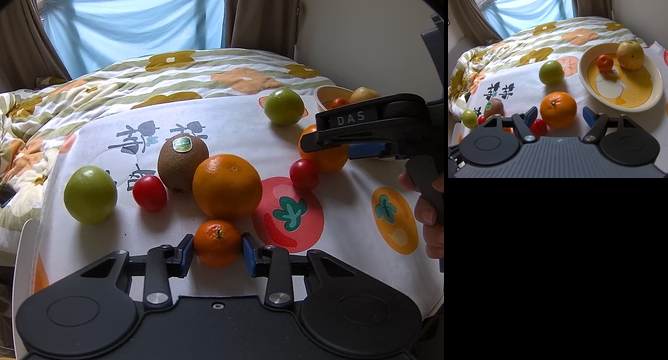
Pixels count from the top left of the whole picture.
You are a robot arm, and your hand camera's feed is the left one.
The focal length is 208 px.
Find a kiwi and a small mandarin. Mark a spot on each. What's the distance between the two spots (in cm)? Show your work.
Kiwi: pixel (183, 162), depth ≈ 18.2 cm
Small mandarin: pixel (217, 242), depth ≈ 13.3 cm
Gap in the image plane ≈ 6.8 cm
Depth gap = 18.2 − 13.3 = 4.9 cm
Total distance = √(gap in the image plane² + depth gap²) = √(6.8² + 4.9²) = 8.4 cm
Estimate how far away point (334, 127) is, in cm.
11.8
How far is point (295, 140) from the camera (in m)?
0.257
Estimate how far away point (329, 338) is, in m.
0.039
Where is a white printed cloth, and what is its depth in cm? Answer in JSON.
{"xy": [347, 210], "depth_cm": 19.2}
